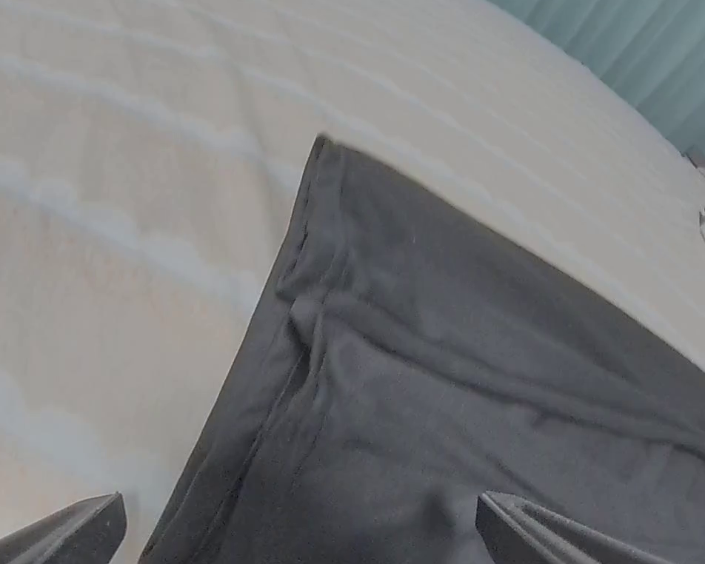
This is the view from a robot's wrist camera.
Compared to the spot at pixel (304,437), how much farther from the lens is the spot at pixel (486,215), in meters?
0.129
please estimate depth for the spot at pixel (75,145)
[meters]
0.148
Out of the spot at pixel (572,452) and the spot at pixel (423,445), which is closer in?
spot at pixel (423,445)
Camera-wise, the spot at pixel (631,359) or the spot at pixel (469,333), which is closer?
spot at pixel (469,333)
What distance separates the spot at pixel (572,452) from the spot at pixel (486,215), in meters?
0.151
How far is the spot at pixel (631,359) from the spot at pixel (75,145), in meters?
0.340
